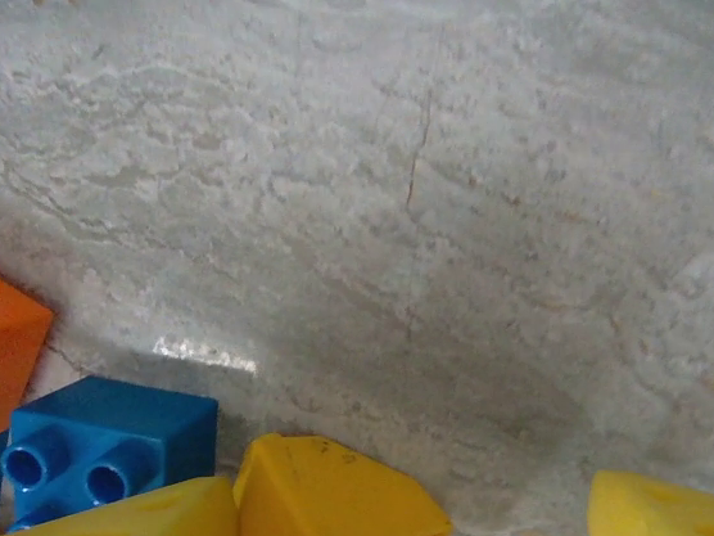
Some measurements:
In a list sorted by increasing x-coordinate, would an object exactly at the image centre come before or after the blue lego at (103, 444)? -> After
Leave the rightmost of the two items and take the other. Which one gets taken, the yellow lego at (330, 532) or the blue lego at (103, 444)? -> The blue lego
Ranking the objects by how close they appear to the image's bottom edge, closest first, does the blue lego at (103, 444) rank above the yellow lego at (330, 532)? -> No
